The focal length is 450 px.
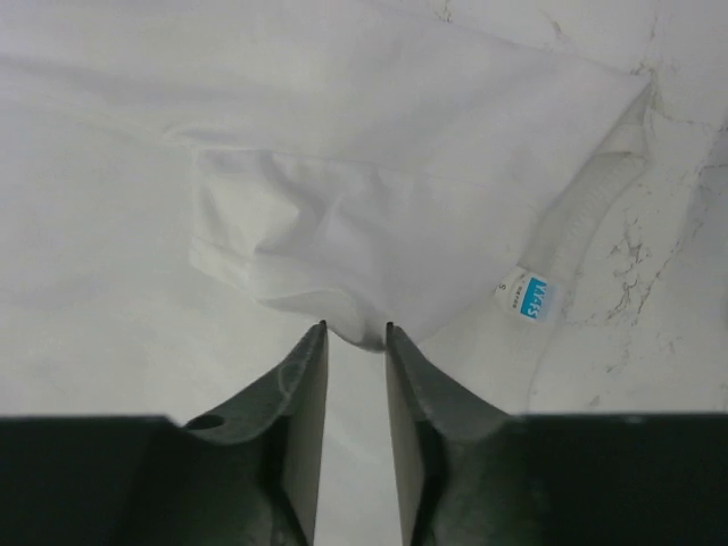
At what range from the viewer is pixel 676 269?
0.779ft

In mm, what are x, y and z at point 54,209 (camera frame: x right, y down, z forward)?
(-174, -36, 249)

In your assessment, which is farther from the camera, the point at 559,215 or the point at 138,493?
the point at 559,215

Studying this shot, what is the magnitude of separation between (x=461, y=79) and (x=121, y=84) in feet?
0.610

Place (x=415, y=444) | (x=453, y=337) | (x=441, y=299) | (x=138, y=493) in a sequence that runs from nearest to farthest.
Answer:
(x=138, y=493), (x=415, y=444), (x=441, y=299), (x=453, y=337)

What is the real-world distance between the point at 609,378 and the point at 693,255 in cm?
8.0

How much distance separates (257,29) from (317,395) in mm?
212

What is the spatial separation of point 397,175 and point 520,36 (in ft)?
0.322

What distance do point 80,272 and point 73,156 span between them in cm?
6.5

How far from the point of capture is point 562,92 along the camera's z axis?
0.232m

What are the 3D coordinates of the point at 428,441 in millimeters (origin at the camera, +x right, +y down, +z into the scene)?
(9, 23, 60)

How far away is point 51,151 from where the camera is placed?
0.247 meters

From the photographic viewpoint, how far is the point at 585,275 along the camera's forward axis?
240mm

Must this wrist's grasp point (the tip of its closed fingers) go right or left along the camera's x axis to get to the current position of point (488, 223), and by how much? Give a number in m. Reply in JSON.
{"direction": "right", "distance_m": 0.067}

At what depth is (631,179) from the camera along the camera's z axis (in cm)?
23.6

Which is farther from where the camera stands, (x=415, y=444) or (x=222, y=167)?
(x=222, y=167)

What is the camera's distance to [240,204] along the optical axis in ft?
0.776

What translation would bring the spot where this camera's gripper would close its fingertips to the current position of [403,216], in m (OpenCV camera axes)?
(0.023, -0.050, 0.078)

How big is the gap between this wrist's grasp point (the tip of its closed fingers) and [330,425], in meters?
0.121

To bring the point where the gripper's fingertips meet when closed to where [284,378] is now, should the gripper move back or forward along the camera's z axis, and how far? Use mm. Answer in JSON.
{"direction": "back", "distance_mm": 50}

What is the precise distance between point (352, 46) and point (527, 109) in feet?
0.325

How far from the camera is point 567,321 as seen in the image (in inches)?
9.51

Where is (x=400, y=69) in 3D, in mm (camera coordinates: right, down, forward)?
(21, -109, 237)

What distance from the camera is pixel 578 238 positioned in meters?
0.239

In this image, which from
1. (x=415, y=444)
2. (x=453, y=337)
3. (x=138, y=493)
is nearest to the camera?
(x=138, y=493)

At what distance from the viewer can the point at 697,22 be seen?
0.753ft

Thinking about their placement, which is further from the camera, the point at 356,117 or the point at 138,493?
the point at 356,117
